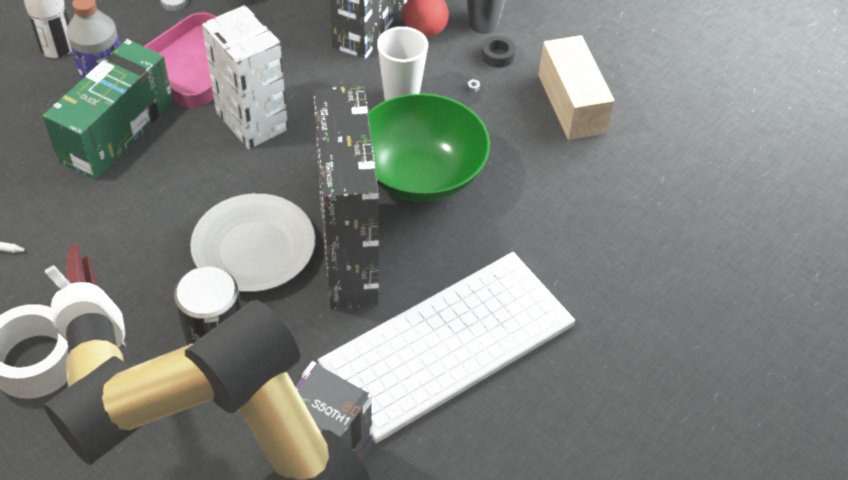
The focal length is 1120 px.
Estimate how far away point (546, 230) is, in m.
1.520
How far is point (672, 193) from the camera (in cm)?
156.8
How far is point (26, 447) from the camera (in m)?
1.298
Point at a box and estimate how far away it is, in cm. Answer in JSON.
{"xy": [347, 196], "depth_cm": 125.7}
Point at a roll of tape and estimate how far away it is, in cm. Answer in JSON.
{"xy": [498, 58], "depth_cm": 169.6}
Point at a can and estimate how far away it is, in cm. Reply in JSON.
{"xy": [205, 301], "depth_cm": 129.8}
